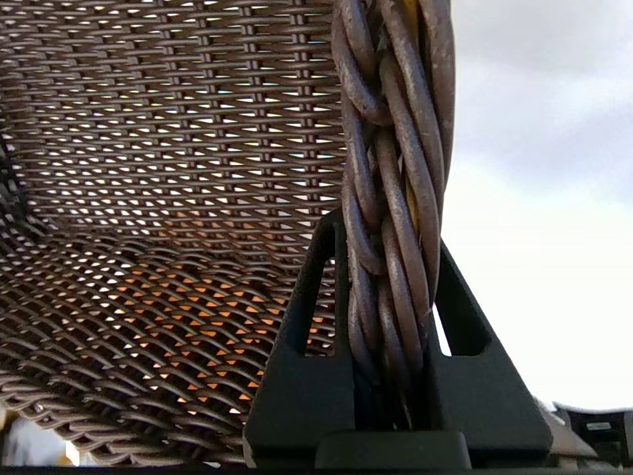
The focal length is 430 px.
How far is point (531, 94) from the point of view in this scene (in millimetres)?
328

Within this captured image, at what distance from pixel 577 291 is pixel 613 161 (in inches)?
4.54

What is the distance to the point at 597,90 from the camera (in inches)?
11.77

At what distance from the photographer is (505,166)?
1.188 ft

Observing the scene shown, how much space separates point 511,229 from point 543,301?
0.239 feet

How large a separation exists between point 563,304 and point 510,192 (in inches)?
4.36

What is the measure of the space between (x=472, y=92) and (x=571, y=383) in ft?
0.923

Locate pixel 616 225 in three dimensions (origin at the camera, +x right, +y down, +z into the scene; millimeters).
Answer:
(235, -10, 323)

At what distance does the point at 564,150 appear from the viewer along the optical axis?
12.91 inches

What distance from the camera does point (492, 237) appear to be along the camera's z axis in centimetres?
39.2

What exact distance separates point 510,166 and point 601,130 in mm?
72

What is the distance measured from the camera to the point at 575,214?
0.339m

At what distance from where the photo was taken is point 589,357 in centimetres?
36.7

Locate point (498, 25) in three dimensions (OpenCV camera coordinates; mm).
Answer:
(141, -164, 324)

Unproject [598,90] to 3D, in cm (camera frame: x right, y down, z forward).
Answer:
(20.4, -10.6, 29.9)

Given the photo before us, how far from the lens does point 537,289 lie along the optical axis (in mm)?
381

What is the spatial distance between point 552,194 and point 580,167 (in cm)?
3.0

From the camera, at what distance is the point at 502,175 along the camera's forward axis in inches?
14.43
